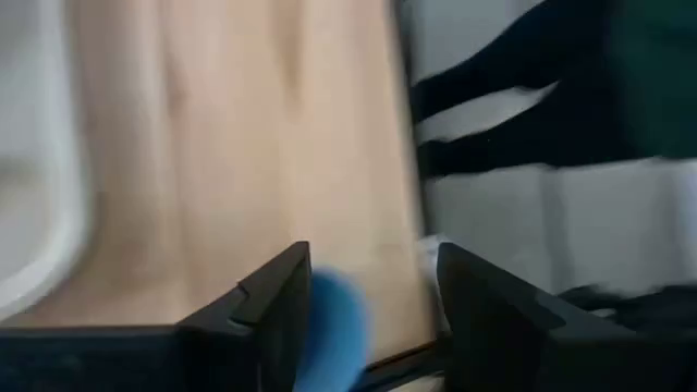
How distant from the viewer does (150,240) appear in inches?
10.46

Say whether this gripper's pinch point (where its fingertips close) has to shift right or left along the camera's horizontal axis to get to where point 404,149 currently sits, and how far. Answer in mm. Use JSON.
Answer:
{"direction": "right", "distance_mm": 49}

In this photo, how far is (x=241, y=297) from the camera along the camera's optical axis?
0.069 metres

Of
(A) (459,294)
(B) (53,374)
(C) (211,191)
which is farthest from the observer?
(C) (211,191)

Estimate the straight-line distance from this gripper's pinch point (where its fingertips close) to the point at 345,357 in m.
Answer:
0.141

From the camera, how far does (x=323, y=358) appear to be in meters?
0.227

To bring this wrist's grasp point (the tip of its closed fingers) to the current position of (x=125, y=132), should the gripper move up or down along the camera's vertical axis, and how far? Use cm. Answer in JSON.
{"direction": "up", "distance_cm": 6.9}

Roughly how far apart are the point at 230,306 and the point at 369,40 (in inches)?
14.59

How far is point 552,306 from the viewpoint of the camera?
0.222 feet

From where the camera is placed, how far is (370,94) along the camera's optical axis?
374 mm

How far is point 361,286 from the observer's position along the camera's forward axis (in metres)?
0.350

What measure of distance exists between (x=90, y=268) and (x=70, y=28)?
17.3 centimetres

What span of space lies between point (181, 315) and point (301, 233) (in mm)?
116

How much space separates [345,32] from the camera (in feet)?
1.202

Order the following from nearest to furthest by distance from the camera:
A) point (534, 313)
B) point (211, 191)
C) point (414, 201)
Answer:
1. point (534, 313)
2. point (211, 191)
3. point (414, 201)

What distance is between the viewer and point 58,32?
0.814 ft

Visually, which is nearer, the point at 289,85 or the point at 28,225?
the point at 28,225

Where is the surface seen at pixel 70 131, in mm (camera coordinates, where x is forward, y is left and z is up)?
(246, 198, 48)

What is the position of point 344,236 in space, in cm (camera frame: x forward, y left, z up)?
(34.6, 0.6, -3.7)

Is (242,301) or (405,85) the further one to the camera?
(405,85)

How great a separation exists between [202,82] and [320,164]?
0.124 meters

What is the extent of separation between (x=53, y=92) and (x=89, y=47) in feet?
0.135

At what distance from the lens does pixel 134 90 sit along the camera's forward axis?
0.880ft

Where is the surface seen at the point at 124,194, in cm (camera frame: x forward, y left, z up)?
(26.0, 16.8, 0.3)

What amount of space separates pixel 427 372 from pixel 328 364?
183 millimetres

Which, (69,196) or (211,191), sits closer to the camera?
(69,196)

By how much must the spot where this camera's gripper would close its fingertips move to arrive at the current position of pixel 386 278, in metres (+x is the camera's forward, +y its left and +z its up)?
(0.255, -0.026, -0.063)
